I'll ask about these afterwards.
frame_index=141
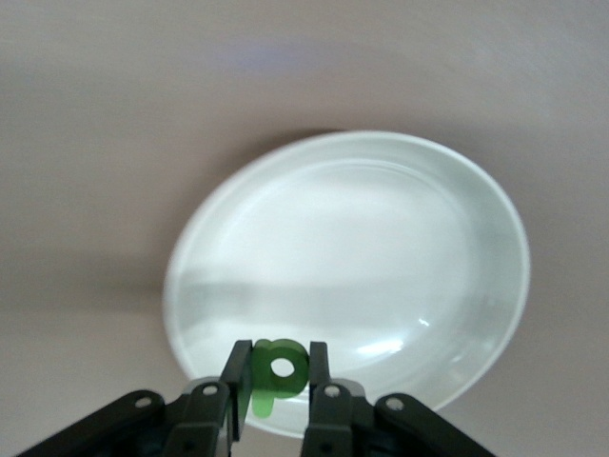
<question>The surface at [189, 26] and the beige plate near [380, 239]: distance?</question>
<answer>~14.3 cm</answer>
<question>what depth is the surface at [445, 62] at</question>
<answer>~18.0 cm</answer>
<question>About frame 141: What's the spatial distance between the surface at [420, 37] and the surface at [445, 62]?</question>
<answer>~1.8 cm</answer>
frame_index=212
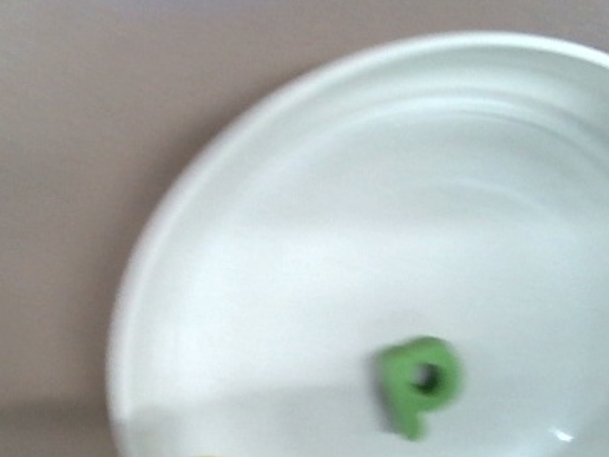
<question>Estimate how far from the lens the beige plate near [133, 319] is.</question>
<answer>~17.8 cm</answer>
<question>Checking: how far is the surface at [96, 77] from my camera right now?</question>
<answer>~18.3 cm</answer>
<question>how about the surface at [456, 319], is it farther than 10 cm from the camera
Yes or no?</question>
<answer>Yes</answer>
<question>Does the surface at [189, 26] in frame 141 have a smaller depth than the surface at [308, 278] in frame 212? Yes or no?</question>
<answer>Yes</answer>
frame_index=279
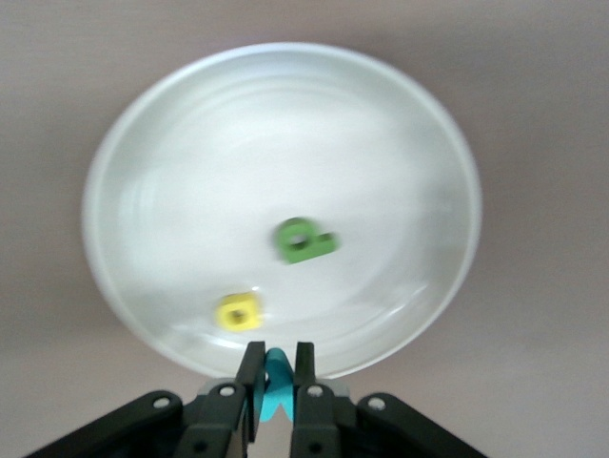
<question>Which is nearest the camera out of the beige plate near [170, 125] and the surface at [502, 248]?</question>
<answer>The beige plate near [170, 125]</answer>
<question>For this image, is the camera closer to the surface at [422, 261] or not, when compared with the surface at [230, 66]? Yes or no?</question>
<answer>No</answer>
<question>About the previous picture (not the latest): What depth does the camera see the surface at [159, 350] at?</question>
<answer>~18.8 cm</answer>
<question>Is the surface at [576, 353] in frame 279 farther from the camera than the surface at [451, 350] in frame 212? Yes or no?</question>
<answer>Yes</answer>
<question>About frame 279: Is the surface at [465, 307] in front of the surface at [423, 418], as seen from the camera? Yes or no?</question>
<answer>No</answer>
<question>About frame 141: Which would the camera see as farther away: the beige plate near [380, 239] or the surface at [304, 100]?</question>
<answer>The beige plate near [380, 239]</answer>
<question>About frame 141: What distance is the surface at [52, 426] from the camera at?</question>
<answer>~24.5 cm</answer>
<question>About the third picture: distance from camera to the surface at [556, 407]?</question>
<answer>~32.3 cm</answer>
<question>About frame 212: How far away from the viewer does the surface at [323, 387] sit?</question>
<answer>~21.1 cm</answer>
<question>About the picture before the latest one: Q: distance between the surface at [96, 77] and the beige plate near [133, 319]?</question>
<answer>~6.9 cm</answer>
